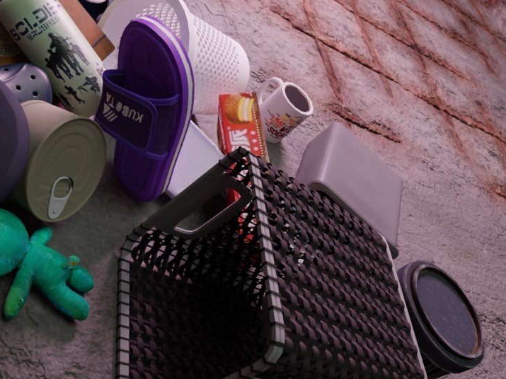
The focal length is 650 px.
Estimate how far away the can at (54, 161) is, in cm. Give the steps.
Edges: (50, 103), (50, 222)
True size parallel to the image plane ≈ 13.9 cm
Apparent size = 222 - 103 = 119 px
Depth = focal length × true size / apparent size = 650 × 13.9 / 119 = 75.9 cm
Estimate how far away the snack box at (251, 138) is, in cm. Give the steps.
Edges: (221, 94), (238, 200)
True size parallel to the image plane ≈ 15.8 cm
Apparent size = √((238 - 221)² + (200 - 94)²) = 107 px
Depth = focal length × true size / apparent size = 650 × 15.8 / 107 = 96.0 cm
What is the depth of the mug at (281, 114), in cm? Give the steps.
Edges: (265, 137), (310, 98)
True size parallel to the image plane ≈ 11.0 cm
Apparent size = √((310 - 265)² + (137 - 98)²) = 60 px
Depth = focal length × true size / apparent size = 650 × 11.0 / 60 = 119.2 cm
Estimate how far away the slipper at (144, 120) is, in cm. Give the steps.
Edges: (161, 22), (128, 192)
True size parallel to the image plane ≈ 21.3 cm
Apparent size = √((161 - 128)² + (192 - 22)²) = 173 px
Depth = focal length × true size / apparent size = 650 × 21.3 / 173 = 80.0 cm
